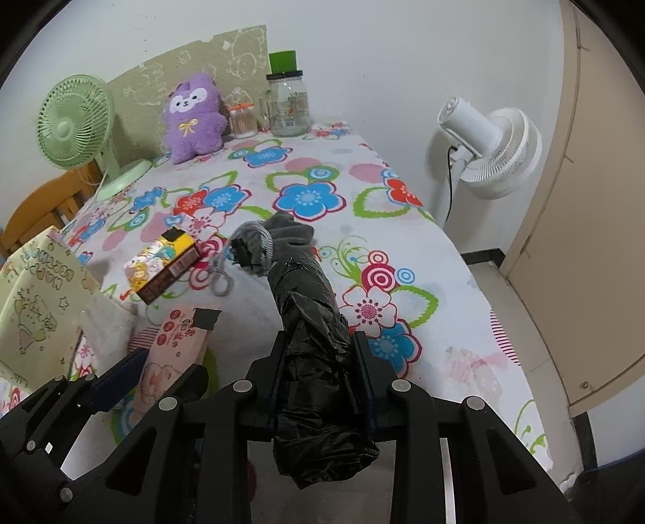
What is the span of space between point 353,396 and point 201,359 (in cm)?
9.5

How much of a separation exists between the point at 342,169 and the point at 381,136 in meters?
0.396

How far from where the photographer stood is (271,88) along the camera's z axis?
0.374m

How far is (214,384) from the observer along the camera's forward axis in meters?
0.139

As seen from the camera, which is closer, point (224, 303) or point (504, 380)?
point (504, 380)

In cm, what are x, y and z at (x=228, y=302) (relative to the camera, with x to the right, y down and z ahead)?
(-7.1, 2.0, 18.3)

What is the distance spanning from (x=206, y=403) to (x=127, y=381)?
3.30 inches

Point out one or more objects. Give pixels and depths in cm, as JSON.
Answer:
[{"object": "folded black umbrella", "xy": [310, 322], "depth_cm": 9.3}]

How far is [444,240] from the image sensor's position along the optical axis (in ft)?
0.706

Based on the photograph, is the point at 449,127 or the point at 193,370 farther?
the point at 449,127

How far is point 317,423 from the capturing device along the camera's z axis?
6.9 cm

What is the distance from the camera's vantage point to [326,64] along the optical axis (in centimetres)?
43.6

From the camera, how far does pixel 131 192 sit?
373 millimetres

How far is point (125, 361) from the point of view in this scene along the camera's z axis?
0.107 metres

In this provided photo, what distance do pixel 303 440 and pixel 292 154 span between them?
15.64 inches

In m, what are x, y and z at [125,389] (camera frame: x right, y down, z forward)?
(-0.115, 0.067, 0.101)

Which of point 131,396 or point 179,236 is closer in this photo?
point 131,396

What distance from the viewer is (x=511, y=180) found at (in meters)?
0.408
